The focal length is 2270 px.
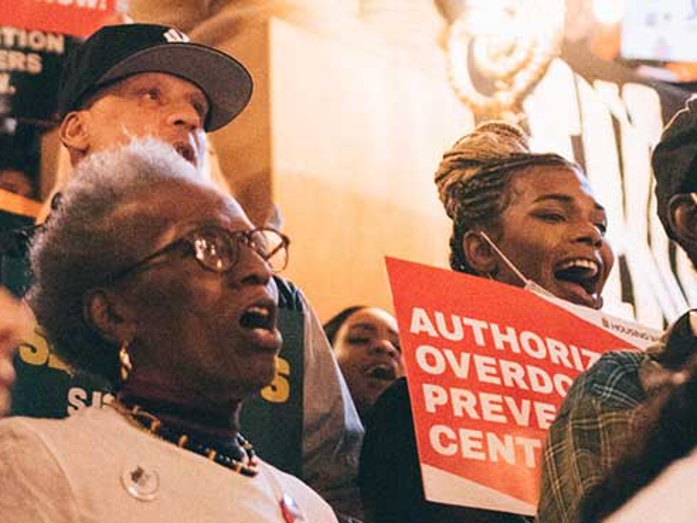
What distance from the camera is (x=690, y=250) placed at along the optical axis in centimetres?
443

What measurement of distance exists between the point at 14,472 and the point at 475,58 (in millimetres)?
5877

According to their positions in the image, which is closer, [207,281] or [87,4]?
[207,281]

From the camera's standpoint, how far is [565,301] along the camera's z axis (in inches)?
206

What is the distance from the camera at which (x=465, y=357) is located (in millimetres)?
4709

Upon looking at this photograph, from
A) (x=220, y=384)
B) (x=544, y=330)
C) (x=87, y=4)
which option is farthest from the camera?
(x=87, y=4)

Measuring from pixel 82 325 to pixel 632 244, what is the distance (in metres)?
5.47

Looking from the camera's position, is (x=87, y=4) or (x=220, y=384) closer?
(x=220, y=384)

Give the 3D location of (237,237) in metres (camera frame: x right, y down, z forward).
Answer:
(-0.19, -0.04, 3.86)

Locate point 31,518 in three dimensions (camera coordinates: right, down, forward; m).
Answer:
(-0.45, 0.37, 3.28)

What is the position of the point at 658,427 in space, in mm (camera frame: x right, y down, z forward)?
(351, 188, 2561)

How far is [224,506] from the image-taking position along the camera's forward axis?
348cm

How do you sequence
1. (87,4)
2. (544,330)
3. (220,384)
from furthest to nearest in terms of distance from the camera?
1. (87,4)
2. (544,330)
3. (220,384)

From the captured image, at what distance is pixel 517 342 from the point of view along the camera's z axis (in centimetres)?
487

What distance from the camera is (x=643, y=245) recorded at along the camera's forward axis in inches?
360

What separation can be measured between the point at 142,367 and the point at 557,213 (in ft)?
5.94

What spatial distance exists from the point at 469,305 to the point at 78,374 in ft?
2.73

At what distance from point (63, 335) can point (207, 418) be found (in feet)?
1.20

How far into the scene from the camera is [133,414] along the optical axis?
12.0 feet

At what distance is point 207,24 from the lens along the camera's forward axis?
9.13 m

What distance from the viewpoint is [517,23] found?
28.9 feet

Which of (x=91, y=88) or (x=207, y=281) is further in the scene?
(x=91, y=88)

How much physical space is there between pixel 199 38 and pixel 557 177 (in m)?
3.99
